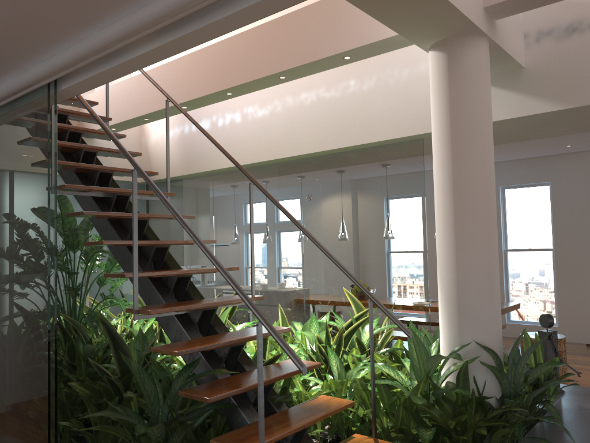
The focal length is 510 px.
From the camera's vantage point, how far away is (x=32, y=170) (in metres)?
2.59

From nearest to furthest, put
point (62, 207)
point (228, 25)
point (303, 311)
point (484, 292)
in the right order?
point (228, 25) < point (484, 292) < point (62, 207) < point (303, 311)

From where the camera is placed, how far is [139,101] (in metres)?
4.73

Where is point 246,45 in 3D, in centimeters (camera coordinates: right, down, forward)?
(-37, -133, 386)

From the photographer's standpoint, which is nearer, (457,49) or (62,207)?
(457,49)

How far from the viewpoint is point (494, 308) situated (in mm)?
2697

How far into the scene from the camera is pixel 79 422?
2.78 m

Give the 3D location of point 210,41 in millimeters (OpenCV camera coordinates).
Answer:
(-878, -1854, 5279)

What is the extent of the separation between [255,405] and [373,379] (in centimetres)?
59

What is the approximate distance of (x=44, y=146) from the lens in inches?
99.0

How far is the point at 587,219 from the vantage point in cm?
724

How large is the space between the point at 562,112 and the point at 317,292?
93.0 inches

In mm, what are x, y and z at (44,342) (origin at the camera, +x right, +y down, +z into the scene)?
(-1207, 585, 2464)

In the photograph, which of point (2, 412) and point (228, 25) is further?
point (2, 412)

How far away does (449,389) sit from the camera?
2538 mm

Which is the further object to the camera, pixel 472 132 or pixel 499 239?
pixel 499 239

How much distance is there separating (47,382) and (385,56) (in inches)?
125

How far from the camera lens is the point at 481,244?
2.69m

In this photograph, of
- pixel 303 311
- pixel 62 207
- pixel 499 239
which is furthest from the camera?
pixel 499 239

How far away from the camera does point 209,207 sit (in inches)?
215

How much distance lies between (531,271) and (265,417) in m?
6.54

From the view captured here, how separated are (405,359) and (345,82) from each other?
2341 millimetres

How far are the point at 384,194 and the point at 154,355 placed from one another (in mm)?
2124
